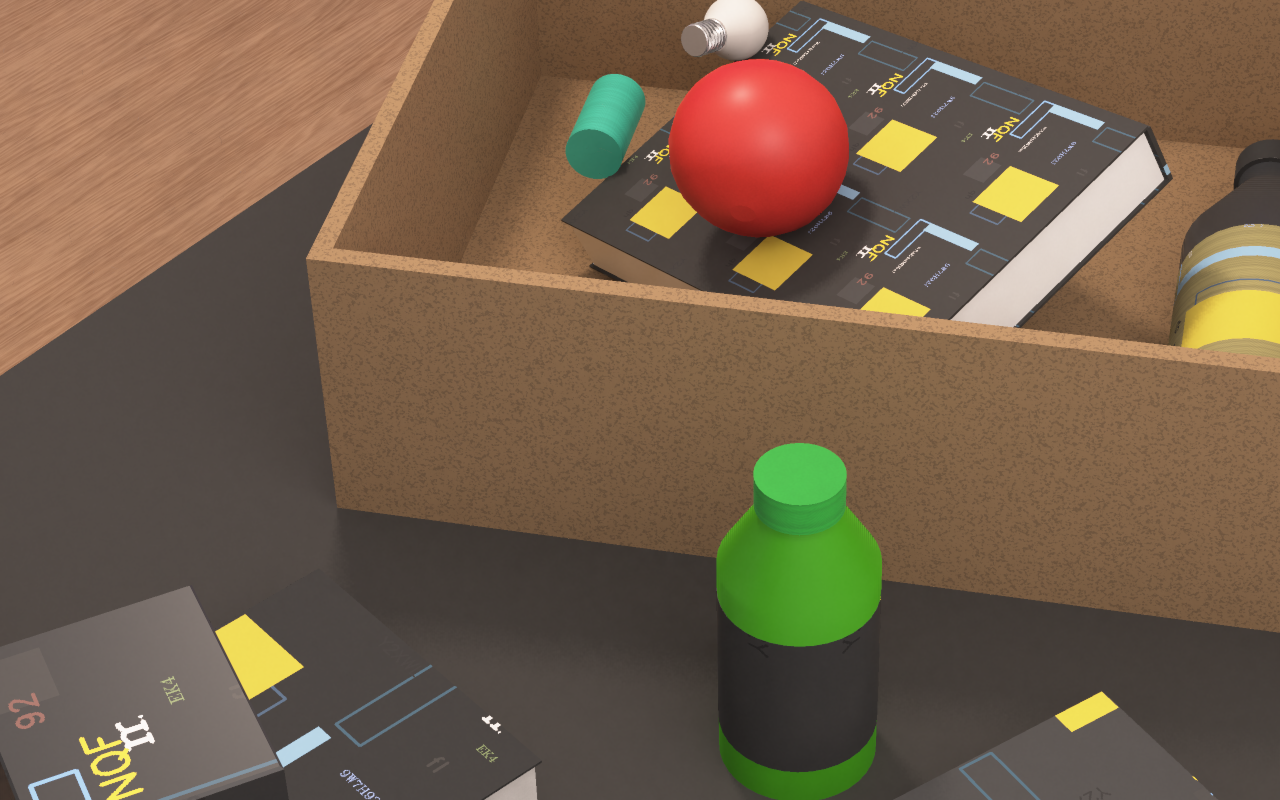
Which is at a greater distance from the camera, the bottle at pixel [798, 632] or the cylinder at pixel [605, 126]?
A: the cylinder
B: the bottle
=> A: the cylinder
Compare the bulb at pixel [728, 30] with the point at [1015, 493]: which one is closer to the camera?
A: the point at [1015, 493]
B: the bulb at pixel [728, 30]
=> A: the point at [1015, 493]
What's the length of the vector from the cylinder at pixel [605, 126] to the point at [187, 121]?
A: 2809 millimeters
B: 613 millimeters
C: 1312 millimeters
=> C: 1312 millimeters
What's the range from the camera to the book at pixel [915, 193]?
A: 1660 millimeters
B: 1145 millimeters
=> B: 1145 millimeters
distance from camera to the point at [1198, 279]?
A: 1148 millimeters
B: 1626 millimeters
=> A: 1148 millimeters
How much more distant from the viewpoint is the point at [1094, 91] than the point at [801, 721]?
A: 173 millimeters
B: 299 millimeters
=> B: 299 millimeters
